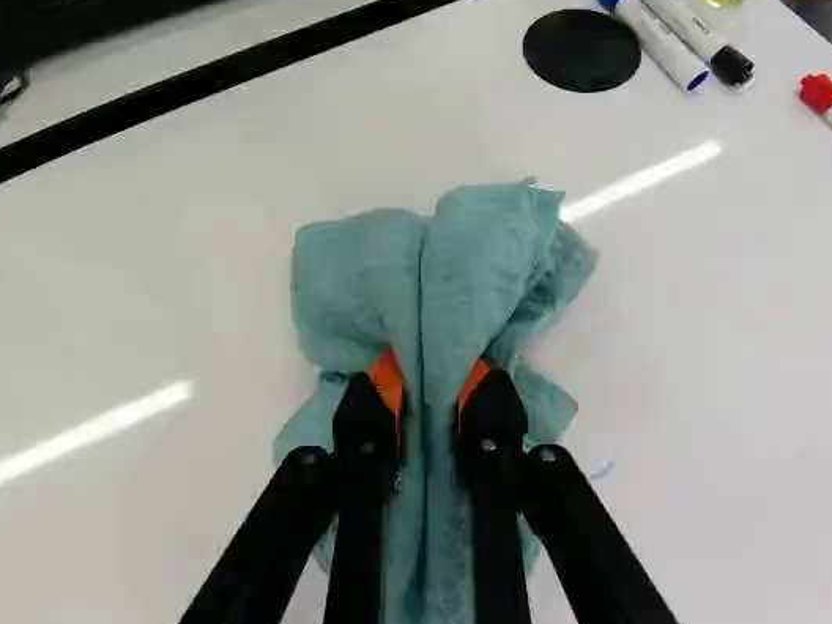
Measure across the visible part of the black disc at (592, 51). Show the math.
Physical size: about 9.0 cm
Opposite edges: (523, 51), (640, 51)
Size in pixels = 640 - 523 = 117 px
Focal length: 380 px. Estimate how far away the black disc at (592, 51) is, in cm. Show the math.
Depth = focal length * physical size / size in pixels = 380 * 9.0 / 117 = 29.2 cm
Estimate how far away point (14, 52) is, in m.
0.27
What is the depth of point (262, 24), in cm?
30.4
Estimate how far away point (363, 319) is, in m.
0.15
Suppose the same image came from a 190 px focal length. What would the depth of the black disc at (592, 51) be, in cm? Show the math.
Depth = focal length * physical size / size in pixels = 190 * 9.0 / 117 = 14.6 cm
